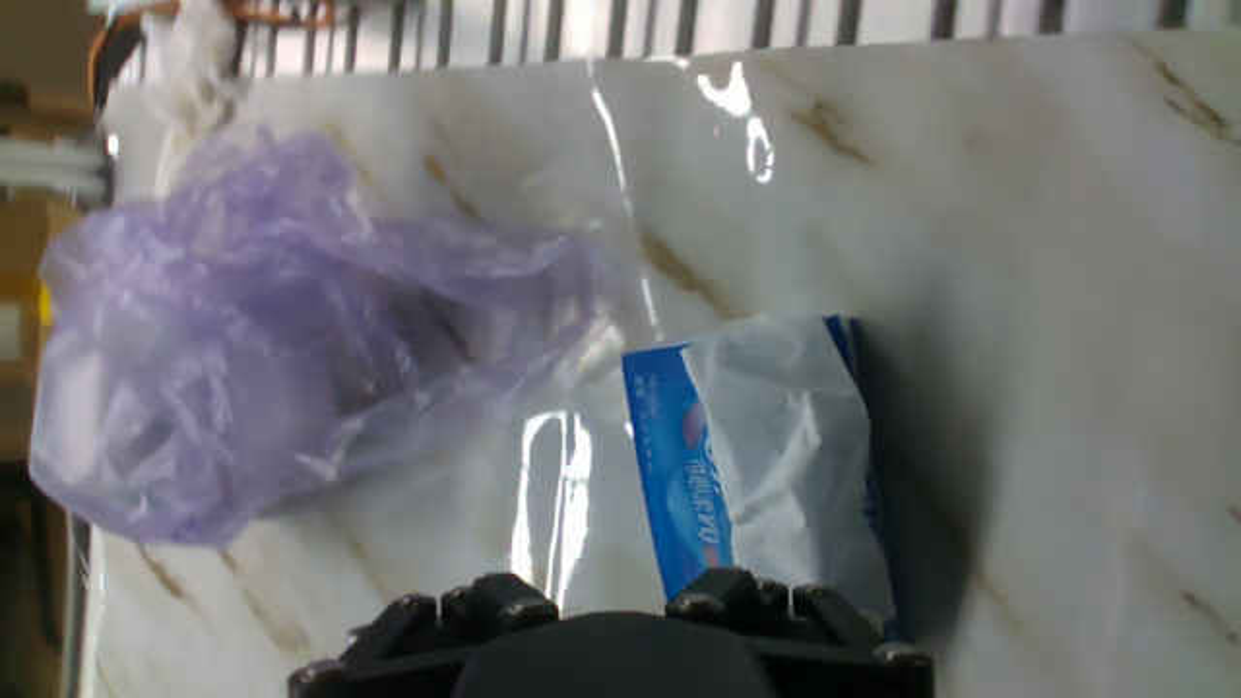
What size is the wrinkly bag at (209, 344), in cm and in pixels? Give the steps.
True size ≈ 26.1 cm
Endpoints: (36, 419), (494, 223)
Apparent size = √((494 - 36)² + (419 - 223)²) = 498 px
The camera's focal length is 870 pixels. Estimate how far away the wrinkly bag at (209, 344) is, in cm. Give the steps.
Depth = focal length · true size / apparent size = 870 · 26.1 / 498 = 45.6 cm
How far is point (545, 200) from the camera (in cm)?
46.2
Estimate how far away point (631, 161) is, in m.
0.432
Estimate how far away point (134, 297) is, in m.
0.404
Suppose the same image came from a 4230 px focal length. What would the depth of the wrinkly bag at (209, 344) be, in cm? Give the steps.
Depth = focal length · true size / apparent size = 4230 · 26.1 / 498 = 221.7 cm
